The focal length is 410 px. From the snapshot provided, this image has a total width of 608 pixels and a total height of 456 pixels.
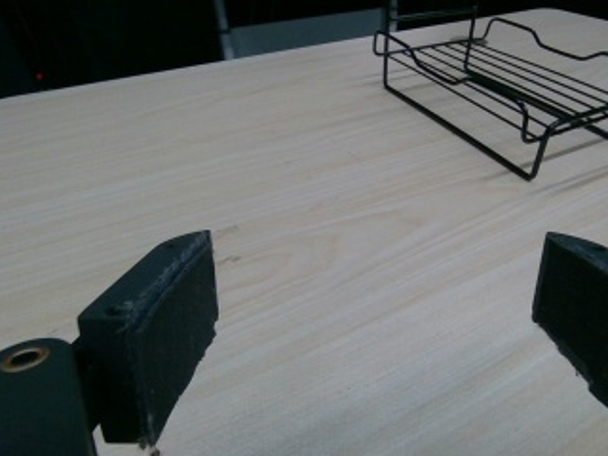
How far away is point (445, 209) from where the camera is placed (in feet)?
0.860

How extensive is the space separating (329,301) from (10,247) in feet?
0.662

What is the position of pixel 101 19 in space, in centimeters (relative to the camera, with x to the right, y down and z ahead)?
(-56.0, -58.0, 119.7)

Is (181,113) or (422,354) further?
(181,113)

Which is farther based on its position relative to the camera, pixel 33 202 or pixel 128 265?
pixel 33 202

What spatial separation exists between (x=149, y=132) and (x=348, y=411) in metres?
0.300

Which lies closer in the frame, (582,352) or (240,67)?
(582,352)

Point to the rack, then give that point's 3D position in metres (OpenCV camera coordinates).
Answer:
(525,80), at (0.231, -0.153, 0.409)

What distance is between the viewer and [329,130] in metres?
0.353

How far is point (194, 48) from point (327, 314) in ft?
4.500

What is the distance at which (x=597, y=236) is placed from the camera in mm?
233

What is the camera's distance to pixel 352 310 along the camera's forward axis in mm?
209

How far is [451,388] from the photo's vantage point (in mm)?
172

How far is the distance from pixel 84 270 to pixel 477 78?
37.6cm

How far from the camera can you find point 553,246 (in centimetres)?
8.7

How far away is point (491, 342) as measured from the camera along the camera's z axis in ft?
0.612

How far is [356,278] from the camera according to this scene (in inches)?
8.85

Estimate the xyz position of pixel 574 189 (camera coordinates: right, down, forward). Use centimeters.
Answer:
(18.8, -2.7, 26.9)
